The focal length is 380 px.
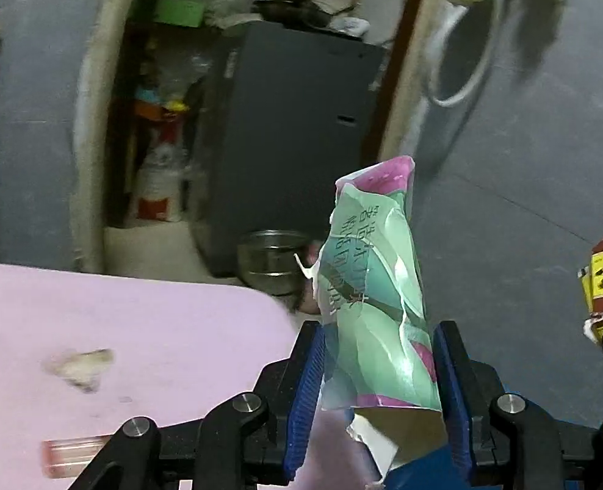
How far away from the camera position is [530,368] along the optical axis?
2.080 feet

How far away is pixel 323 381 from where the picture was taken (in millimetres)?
111

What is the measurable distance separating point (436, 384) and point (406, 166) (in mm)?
82

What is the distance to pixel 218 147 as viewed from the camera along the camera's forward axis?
1135 millimetres

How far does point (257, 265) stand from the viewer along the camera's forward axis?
1.066 meters

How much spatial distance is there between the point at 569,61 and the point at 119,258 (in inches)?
57.97

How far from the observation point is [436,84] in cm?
79.8

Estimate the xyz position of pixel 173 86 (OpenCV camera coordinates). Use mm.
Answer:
(-664, -758, 1662)

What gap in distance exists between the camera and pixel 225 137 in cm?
107.7

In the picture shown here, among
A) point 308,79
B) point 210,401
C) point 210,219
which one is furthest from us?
point 210,219

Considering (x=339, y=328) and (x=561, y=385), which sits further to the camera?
(x=561, y=385)

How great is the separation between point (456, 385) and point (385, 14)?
1.485 metres

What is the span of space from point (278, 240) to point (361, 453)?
911 mm

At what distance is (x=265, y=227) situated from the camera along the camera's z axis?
49.35 inches

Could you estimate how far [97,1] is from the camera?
512 millimetres

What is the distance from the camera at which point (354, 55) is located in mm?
1112

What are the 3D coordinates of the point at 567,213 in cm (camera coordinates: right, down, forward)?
(49.2, -5.8, 56.9)

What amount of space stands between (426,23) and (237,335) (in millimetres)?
828

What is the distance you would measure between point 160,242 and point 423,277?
1027 millimetres

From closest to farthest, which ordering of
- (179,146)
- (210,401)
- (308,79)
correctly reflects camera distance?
(210,401) → (308,79) → (179,146)

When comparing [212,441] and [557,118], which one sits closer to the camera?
[212,441]

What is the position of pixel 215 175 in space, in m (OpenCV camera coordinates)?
(-0.276, -0.215, 1.153)

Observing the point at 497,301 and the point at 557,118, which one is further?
the point at 497,301
